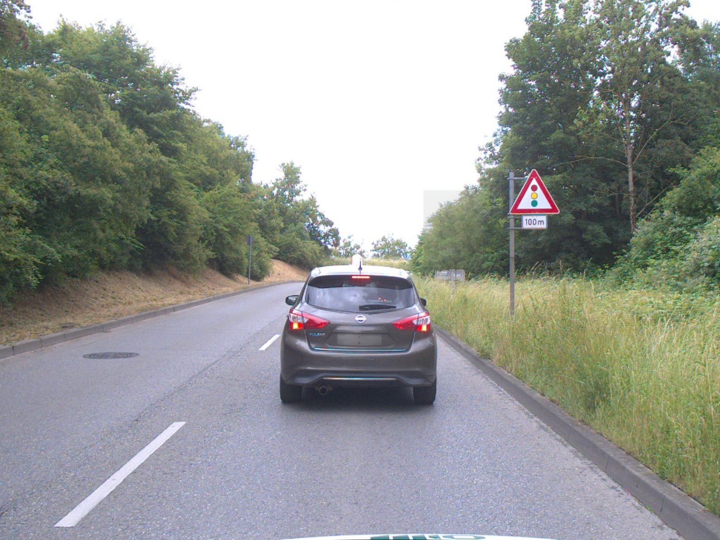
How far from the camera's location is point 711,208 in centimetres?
2342

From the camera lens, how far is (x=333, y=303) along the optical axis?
786cm

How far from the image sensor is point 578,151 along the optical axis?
1431 inches

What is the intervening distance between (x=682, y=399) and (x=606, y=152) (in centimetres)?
2772

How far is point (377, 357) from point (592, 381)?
2.21 m

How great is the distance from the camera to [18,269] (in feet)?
45.7

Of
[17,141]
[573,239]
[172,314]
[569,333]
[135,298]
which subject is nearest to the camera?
[569,333]

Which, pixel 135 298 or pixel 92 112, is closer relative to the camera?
pixel 92 112

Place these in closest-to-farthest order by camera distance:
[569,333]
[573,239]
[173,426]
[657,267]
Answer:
1. [173,426]
2. [569,333]
3. [657,267]
4. [573,239]

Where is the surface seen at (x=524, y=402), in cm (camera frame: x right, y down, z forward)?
(190, 147, 835)

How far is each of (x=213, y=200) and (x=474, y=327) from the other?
25.1 m

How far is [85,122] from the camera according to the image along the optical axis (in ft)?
61.2

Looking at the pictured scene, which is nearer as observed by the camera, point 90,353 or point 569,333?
point 569,333

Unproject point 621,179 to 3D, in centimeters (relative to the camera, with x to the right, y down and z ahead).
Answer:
(1127, -373, 3088)

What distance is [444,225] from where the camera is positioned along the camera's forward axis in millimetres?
24092

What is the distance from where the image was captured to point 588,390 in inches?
275

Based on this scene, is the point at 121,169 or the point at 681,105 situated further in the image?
the point at 681,105

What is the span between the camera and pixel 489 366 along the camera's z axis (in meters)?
10.8

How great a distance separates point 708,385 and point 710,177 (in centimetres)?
2197

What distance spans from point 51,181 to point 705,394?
13.8 meters

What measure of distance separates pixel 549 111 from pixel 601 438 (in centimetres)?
3300

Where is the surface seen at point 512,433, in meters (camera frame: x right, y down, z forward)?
(1.44, 1.47, 6.79)

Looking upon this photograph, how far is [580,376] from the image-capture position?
285 inches
